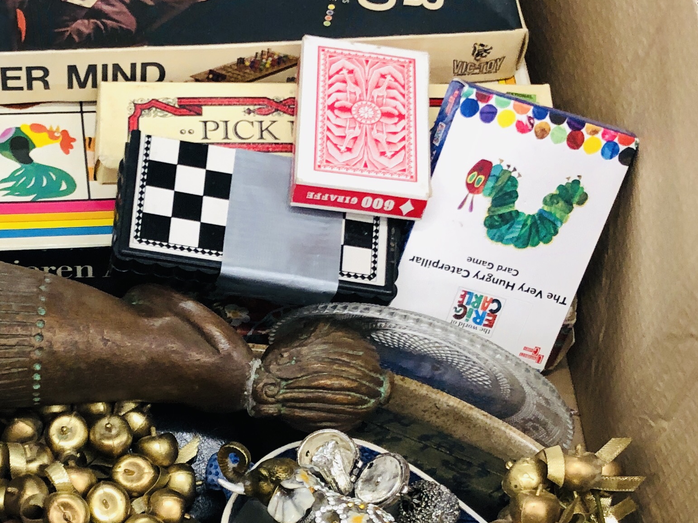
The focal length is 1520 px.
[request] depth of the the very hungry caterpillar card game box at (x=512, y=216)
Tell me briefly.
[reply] It's roughly 81.8 centimeters from the lens.
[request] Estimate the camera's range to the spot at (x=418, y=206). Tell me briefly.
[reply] Roughly 80.9 centimeters.
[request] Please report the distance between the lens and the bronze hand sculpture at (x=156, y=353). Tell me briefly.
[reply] It's about 77.0 centimeters away.
